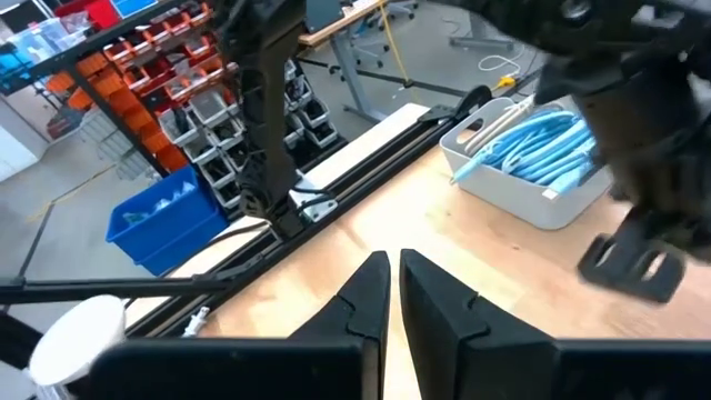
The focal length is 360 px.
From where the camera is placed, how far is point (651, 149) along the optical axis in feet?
0.697

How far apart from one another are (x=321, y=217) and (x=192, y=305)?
24.5cm

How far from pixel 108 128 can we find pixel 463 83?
2.428 meters

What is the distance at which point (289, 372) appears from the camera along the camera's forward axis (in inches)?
1.36

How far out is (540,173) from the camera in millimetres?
370

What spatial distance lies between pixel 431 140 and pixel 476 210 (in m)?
0.199

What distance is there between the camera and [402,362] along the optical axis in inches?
15.28

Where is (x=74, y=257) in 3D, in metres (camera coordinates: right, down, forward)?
(-2.250, 0.441, 2.820)

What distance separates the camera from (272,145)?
45.3 cm

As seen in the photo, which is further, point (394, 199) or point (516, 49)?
point (516, 49)

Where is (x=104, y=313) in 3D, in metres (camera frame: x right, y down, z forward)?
(-0.265, 0.118, 0.371)

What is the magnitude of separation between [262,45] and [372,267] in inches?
11.51

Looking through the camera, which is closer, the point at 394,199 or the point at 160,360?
the point at 160,360

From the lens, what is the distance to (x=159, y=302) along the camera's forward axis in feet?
1.976

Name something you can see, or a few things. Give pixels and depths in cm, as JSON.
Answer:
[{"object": "bin", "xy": [531, 167], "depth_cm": 38.0}]

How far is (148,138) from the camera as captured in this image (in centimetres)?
230.3

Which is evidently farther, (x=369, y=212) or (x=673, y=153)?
(x=369, y=212)

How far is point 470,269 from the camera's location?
0.442 meters
